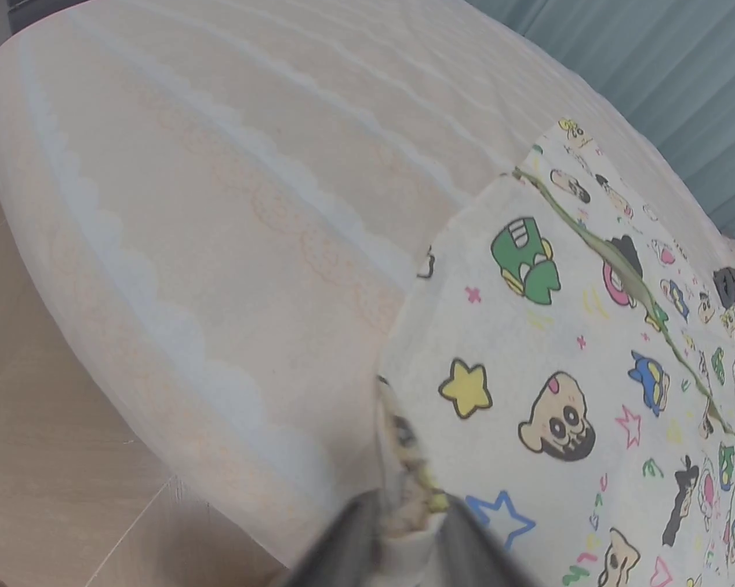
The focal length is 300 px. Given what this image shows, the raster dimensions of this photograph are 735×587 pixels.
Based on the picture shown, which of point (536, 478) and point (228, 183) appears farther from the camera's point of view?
point (228, 183)

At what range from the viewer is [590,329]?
137 millimetres

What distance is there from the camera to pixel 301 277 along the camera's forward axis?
0.109m

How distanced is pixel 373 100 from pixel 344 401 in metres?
0.201

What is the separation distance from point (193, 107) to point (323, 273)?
0.129 metres

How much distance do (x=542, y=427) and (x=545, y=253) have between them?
3.77 inches

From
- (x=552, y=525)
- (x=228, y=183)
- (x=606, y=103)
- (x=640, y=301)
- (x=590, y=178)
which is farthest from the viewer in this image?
(x=606, y=103)

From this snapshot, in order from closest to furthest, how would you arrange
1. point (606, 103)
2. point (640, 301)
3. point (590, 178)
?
point (640, 301)
point (590, 178)
point (606, 103)

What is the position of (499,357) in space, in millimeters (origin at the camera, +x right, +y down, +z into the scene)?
(52, 24, 110)

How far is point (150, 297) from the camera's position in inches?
3.81

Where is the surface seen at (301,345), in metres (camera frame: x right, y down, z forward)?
(-0.022, 0.017, 0.098)

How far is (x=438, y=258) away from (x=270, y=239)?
6.8 cm

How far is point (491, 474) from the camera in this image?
87 millimetres

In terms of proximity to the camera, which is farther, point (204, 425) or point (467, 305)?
point (467, 305)

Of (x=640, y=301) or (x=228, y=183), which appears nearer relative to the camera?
(x=228, y=183)

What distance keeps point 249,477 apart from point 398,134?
19.4 cm

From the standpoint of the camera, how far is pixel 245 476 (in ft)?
0.275

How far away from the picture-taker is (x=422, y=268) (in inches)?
4.93

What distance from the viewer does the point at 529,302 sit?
5.20 inches

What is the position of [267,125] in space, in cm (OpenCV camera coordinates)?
(-5.3, -8.8, 14.9)

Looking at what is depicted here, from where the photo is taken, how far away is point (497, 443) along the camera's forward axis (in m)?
0.093

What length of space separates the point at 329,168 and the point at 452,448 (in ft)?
0.436

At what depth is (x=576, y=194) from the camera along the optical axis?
20.8 cm
